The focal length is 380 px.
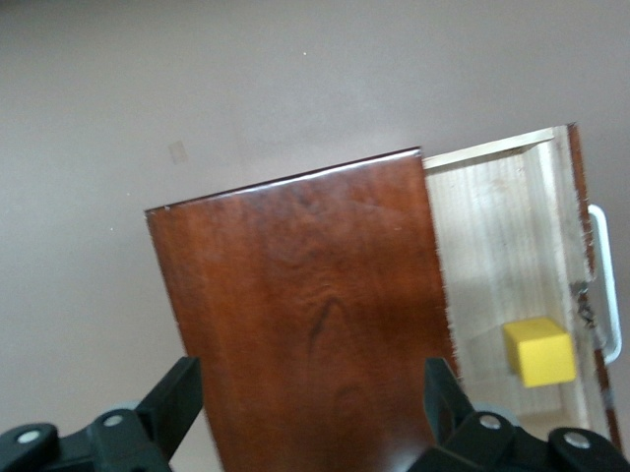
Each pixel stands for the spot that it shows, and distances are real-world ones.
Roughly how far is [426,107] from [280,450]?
0.445 m

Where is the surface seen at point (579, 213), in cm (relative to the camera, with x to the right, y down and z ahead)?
(23.0, -2.3, 33.2)

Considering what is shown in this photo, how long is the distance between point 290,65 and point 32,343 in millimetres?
641

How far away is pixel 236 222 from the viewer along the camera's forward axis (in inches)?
13.69

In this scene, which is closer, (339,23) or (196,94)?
(339,23)

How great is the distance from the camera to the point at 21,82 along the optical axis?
1.892 feet

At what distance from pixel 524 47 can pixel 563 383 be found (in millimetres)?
402

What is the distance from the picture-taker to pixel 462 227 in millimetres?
406

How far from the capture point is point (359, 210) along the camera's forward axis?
0.331 meters

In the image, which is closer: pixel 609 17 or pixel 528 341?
pixel 528 341

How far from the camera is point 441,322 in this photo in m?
0.338

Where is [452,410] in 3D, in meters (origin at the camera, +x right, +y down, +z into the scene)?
(0.040, 0.051, 0.113)

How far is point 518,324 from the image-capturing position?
1.342ft

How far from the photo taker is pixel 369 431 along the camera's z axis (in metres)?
0.369

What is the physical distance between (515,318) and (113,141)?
59.6 cm

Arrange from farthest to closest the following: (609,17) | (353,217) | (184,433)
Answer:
1. (609,17)
2. (353,217)
3. (184,433)

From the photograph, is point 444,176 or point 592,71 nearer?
point 444,176

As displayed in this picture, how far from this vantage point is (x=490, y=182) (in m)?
0.395

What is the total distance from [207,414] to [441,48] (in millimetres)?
514

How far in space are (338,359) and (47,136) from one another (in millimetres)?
565

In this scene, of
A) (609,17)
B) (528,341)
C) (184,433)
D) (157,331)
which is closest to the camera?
(184,433)

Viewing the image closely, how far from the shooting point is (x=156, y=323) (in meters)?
0.619

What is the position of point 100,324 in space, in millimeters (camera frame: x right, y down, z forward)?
(-364, 140, 634)
